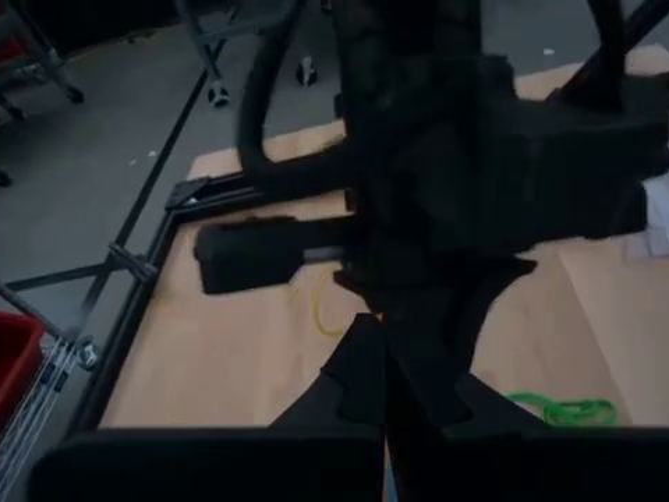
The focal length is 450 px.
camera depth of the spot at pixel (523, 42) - 90.1 in
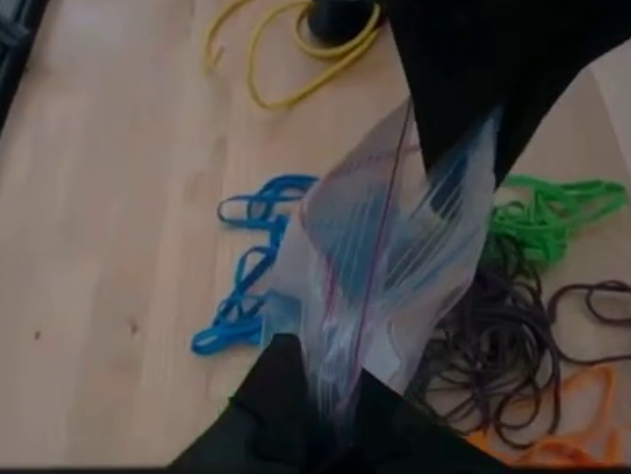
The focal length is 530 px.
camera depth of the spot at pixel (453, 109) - 6.9 in
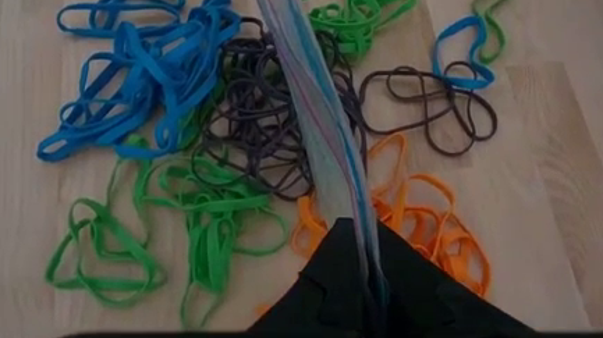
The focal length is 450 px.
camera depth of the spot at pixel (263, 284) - 10.3 in
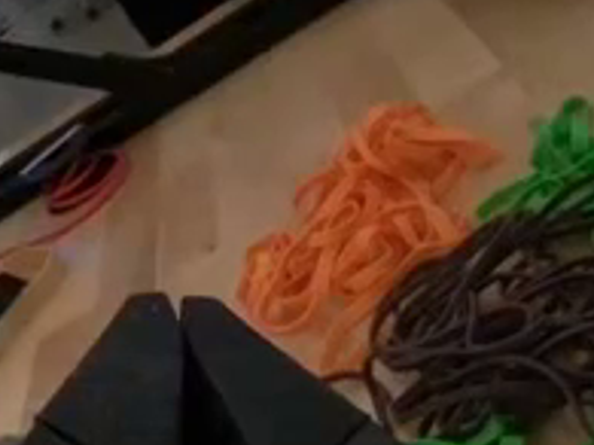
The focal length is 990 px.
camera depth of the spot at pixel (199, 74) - 30.0 in
